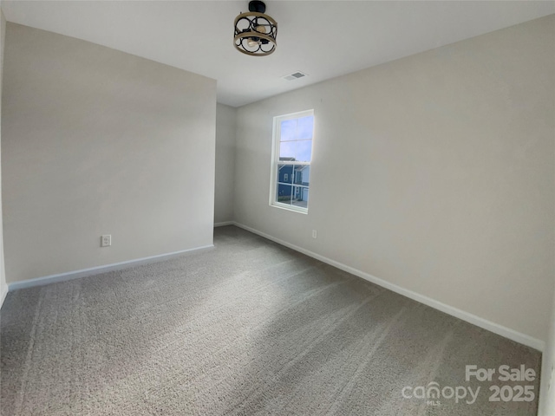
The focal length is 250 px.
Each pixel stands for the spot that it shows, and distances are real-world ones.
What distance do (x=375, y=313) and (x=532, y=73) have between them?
231 cm

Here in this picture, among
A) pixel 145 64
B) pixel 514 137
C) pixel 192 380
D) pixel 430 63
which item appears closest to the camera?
pixel 192 380

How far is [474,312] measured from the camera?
87.4 inches

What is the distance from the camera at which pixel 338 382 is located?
155 centimetres

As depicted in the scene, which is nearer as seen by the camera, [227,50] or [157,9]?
[157,9]

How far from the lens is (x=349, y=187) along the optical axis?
3.16 m

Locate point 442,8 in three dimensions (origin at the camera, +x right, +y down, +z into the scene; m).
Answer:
(1.22, -1.48, 1.81)

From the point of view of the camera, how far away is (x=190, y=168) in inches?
137

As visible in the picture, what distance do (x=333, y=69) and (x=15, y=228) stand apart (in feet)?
12.4

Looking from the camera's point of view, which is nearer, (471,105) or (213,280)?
(471,105)

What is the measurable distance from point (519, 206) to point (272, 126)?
340 cm

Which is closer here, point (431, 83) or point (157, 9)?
point (157, 9)

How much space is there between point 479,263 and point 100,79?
420 cm

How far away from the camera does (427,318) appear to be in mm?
2270

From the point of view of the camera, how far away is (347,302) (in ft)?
8.18

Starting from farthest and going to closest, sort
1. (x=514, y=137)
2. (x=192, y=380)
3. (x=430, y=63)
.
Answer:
1. (x=430, y=63)
2. (x=514, y=137)
3. (x=192, y=380)

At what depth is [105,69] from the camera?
8.84ft

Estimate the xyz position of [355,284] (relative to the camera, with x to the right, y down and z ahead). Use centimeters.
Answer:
(91, 90, 288)

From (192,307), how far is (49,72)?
2.69 metres

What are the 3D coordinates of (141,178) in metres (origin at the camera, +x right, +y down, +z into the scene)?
(-1.69, -0.36, 3.06)

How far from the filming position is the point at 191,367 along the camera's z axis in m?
1.62

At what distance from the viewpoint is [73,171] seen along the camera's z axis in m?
2.61

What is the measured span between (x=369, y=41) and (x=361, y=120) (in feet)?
2.80
